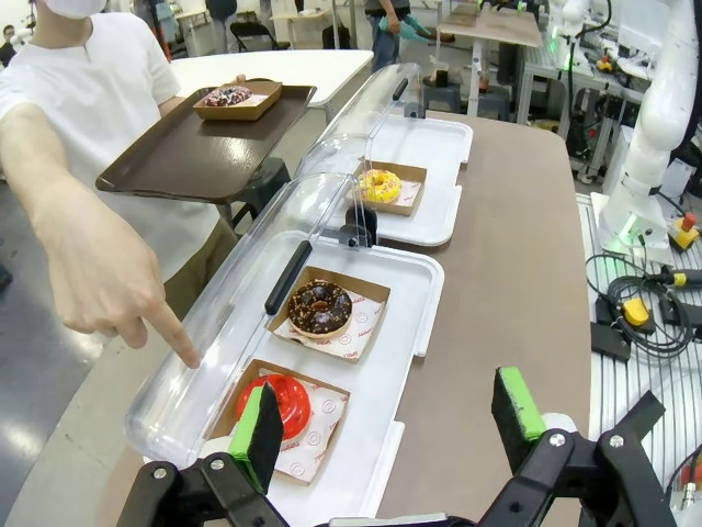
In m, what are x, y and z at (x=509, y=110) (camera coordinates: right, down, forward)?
(1.043, -1.037, 2.316)

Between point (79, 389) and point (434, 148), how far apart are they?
1.76 m

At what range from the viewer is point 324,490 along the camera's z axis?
41.2 cm

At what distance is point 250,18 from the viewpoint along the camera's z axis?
3.75 metres

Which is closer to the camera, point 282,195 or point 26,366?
point 282,195

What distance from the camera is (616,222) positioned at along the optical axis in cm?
83.5

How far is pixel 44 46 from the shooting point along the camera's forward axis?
0.39m

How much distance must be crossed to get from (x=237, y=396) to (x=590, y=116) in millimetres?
2777

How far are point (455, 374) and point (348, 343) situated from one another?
0.509 feet

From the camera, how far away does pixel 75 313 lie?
0.876ft

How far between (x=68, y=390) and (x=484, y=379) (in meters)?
1.82

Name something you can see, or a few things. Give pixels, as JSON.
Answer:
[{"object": "red donut", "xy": [283, 401]}]

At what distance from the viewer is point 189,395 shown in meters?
0.34

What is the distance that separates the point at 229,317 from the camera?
1.291 ft

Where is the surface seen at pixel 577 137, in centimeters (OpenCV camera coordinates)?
(156.4, -90.2, 232.1)

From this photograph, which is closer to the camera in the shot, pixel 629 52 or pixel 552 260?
pixel 552 260

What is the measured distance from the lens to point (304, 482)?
416mm
